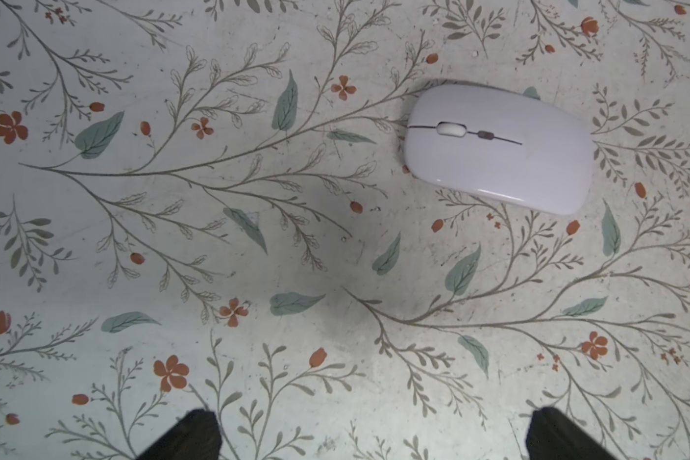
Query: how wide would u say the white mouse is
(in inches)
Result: 2.2
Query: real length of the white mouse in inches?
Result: 4.2
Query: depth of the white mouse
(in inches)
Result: 6.9
